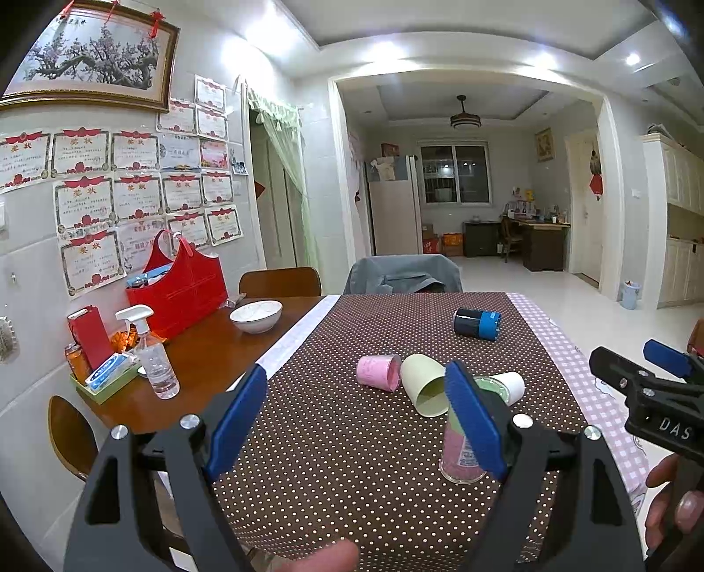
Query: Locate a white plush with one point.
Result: Not in view
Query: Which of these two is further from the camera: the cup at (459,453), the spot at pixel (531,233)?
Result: The spot at pixel (531,233)
